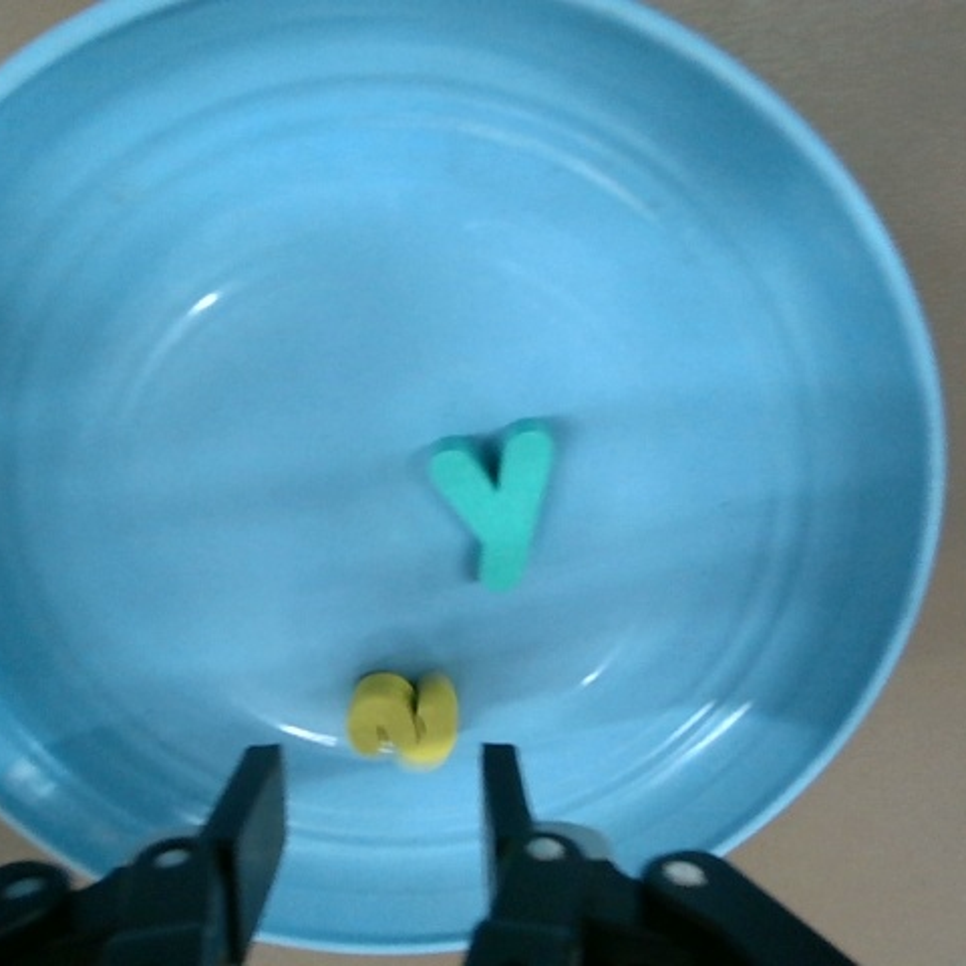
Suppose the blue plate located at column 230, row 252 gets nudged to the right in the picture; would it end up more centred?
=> Yes.
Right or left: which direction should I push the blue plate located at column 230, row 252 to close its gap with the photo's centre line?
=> Right.
